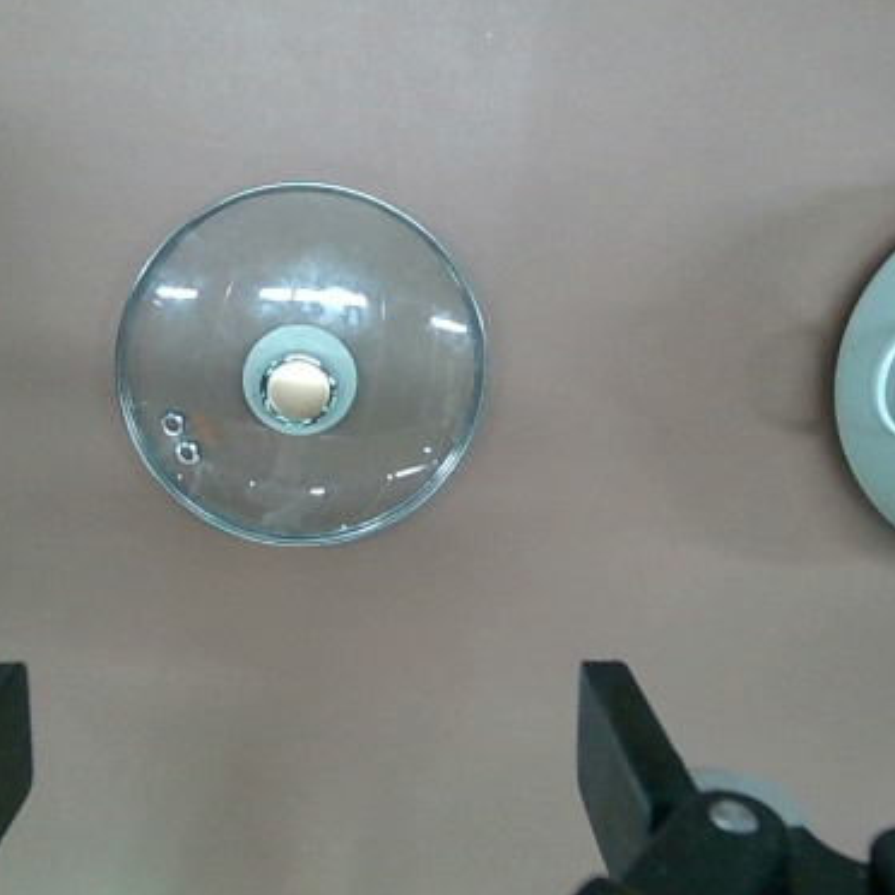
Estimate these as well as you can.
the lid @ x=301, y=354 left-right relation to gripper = left
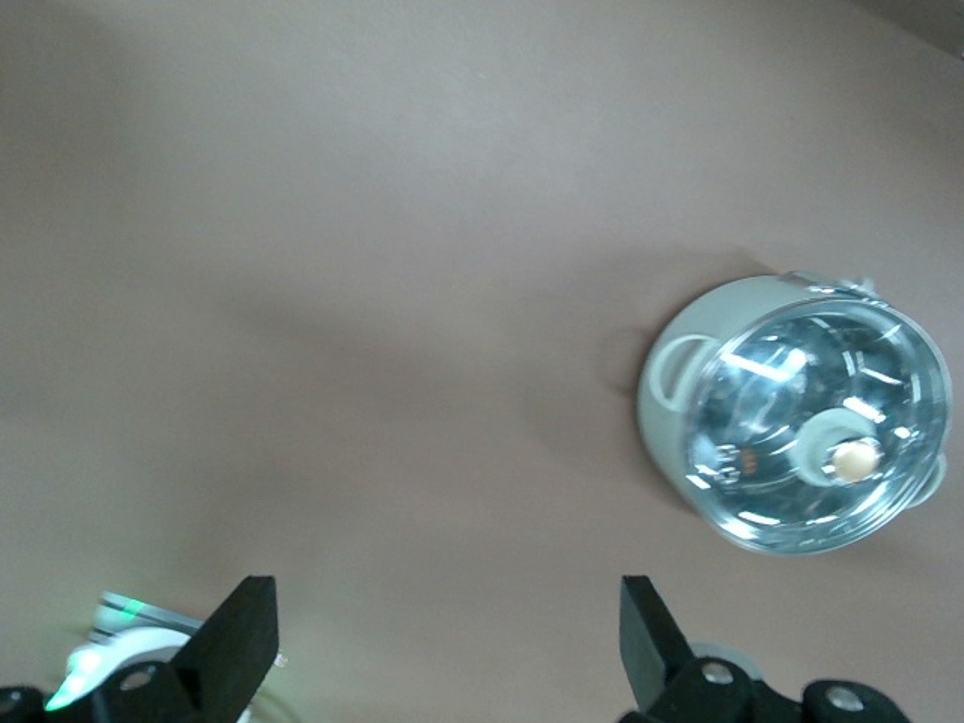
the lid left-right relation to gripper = right
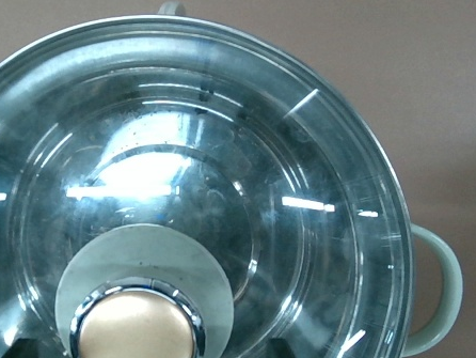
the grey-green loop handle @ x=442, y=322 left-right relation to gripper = right
